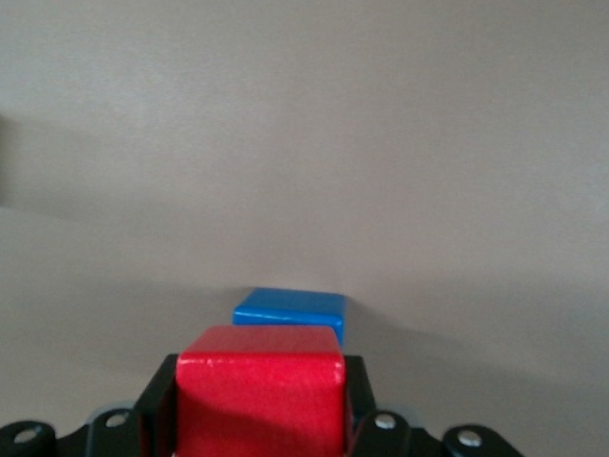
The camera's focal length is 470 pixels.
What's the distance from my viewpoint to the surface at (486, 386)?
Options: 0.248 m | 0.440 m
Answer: 0.248 m
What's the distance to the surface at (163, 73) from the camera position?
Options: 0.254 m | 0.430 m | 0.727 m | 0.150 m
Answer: 0.254 m
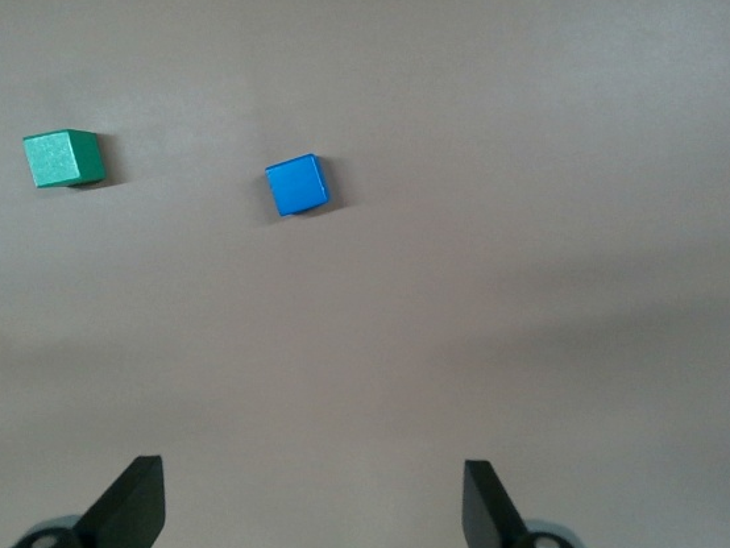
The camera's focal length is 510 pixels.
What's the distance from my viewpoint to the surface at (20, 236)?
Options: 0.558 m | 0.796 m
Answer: 0.558 m
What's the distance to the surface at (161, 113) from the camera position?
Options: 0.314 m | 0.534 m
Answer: 0.534 m
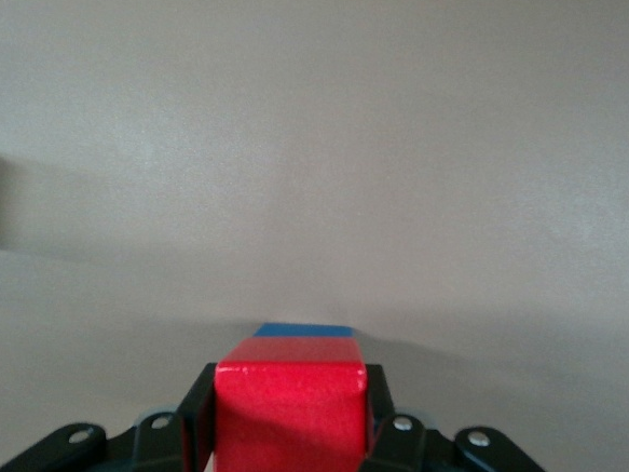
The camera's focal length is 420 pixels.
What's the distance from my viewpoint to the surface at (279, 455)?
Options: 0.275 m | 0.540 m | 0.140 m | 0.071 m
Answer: 0.140 m
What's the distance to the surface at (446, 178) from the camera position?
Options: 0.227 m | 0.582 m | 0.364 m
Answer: 0.227 m
